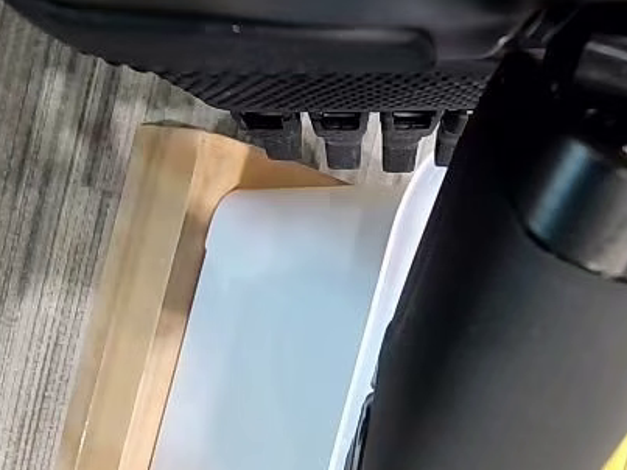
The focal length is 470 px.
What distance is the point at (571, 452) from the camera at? 8.5cm
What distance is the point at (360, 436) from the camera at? 12.3cm
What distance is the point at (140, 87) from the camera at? 60.7cm
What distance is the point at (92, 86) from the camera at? 57.6cm
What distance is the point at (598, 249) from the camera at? 6.2cm
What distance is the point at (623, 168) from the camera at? 5.6cm
